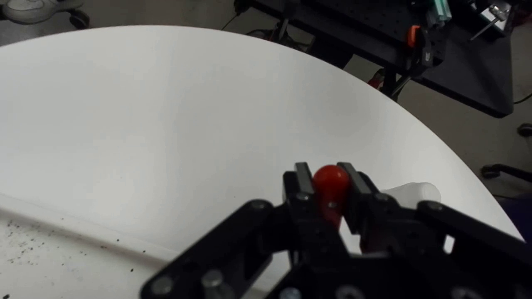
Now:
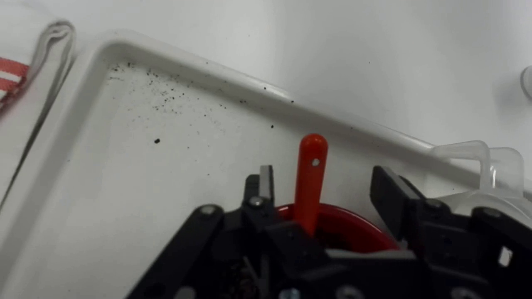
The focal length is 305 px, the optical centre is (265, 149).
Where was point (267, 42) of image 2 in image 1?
[138, 184]
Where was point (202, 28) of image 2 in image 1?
[75, 174]
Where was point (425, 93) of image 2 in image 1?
hidden
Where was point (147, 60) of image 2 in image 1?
[6, 215]
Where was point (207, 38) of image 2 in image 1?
[79, 183]
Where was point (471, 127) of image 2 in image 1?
hidden
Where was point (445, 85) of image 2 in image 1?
hidden
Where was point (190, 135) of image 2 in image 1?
[44, 286]
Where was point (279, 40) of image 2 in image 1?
[151, 181]
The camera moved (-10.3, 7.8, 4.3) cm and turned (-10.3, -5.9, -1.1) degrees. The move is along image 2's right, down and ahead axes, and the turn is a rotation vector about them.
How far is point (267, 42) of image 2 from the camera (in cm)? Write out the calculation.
Same point in image 1: (138, 184)
Lens distortion: small
Without the rotation = (138, 184) rotated by (10.3, 5.9, 1.1) degrees = (174, 127)
Shift in x = 174 - 267 = -93 px
Pixels from centre = 174 - 265 = -91 px
Depth = (focal length * move right - pixels from centre * move ahead) / shift = (305 * (-10.3) - (-91) * 4.3) / (-93) = (-3141.5 - (-391.3)) / (-93) = -2750.2 / (-93) = 29.6 cm
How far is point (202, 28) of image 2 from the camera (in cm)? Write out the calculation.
Same point in image 1: (75, 174)
Lens distortion: small
Without the rotation = (75, 174) rotated by (10.3, 5.9, 1.1) degrees = (116, 116)
Shift in y = 116 - 28 = 88 px
Pixels from centre = 116 - 149 = -33 px
Depth = (focal length * move down - pixels from centre * move ahead) / shift = (305 * 7.8 - (-33) * 4.3) / 88 = (2379 - (-141.9)) / 88 = 2520.9 / 88 = 28.6 cm
